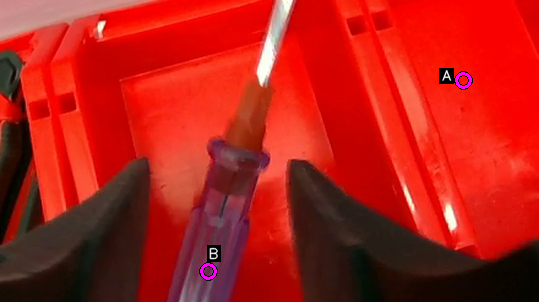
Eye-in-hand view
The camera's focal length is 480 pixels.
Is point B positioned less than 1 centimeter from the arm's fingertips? no
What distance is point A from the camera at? It's about 25.0 centimeters away.
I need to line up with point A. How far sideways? Estimate: 12.8 centimeters right.
